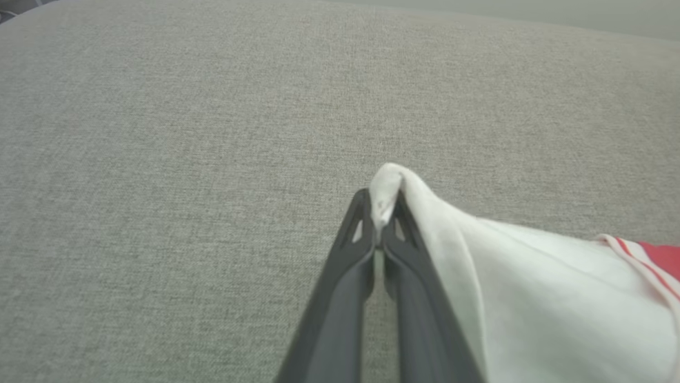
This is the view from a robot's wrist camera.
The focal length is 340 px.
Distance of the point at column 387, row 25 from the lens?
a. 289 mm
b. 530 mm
a
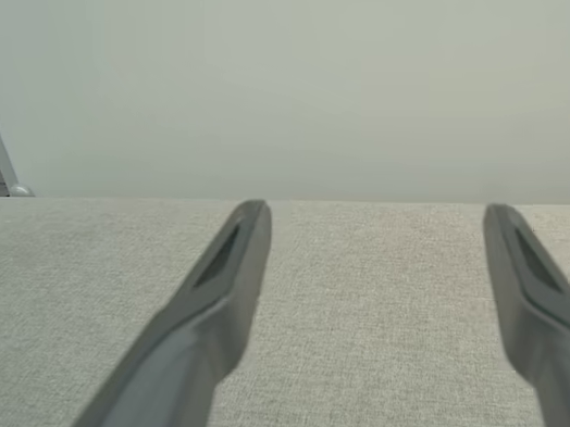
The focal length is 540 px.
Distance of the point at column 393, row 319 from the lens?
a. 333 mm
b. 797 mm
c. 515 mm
a
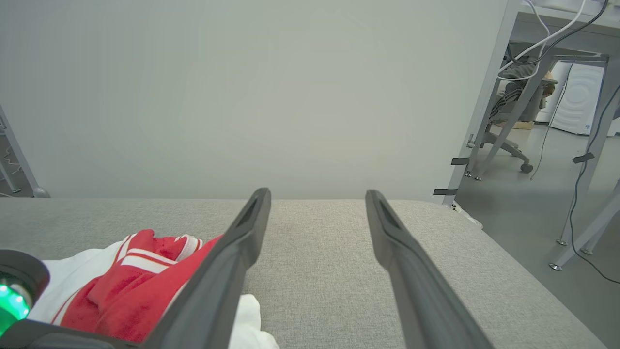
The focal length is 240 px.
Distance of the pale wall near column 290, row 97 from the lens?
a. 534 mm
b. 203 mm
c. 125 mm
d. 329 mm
a
